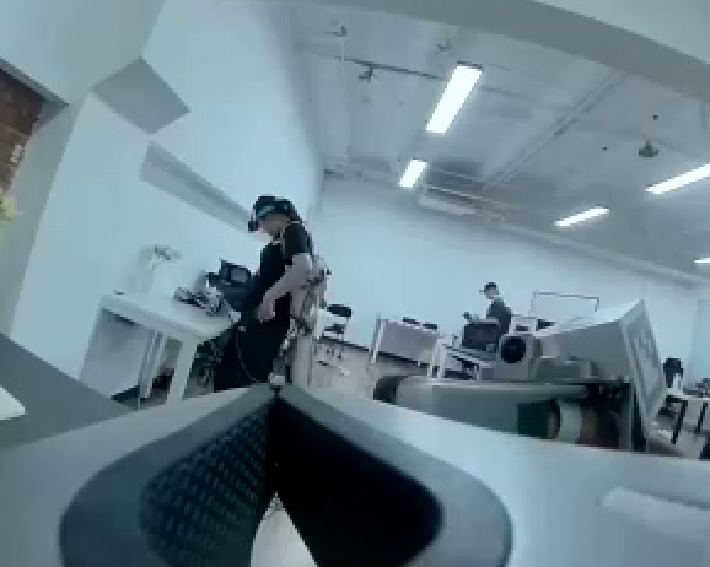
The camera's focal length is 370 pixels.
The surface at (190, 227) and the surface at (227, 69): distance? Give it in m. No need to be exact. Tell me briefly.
Roughly 1.1 m.

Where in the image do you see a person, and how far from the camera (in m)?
(278, 293), 1.9 m

